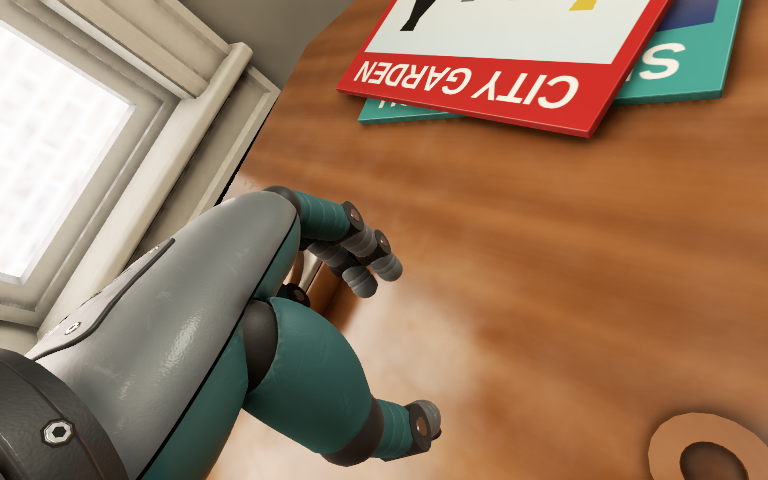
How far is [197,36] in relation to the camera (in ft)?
1.928

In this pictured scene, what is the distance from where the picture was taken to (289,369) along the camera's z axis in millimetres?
94

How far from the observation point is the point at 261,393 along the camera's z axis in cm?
9.3

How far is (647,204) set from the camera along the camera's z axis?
0.741 ft

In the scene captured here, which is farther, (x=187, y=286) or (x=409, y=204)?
(x=409, y=204)

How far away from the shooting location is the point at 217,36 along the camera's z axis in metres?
0.599

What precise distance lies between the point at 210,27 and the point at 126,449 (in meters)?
0.694

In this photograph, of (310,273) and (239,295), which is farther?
(310,273)

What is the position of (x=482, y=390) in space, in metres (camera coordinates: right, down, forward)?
(0.058, 0.089, 0.238)

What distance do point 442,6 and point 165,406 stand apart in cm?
42.2

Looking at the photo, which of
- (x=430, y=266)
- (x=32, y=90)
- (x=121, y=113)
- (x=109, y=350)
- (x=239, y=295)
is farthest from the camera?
(x=121, y=113)

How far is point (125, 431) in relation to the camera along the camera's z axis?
0.064m

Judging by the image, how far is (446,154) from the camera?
1.086 feet

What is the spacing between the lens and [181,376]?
7.3 centimetres

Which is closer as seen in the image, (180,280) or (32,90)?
(180,280)

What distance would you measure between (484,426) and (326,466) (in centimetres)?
12.1

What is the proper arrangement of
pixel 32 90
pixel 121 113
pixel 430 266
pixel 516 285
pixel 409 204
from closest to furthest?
pixel 516 285
pixel 430 266
pixel 409 204
pixel 32 90
pixel 121 113

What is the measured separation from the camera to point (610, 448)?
19.2 centimetres

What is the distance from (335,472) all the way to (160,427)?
0.242 metres

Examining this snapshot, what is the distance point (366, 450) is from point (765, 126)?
0.253 meters

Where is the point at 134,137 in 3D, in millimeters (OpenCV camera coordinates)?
(-409, -168, 657)

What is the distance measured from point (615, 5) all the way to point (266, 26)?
0.566 meters

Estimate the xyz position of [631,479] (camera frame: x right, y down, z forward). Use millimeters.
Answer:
(113, 109, 183)
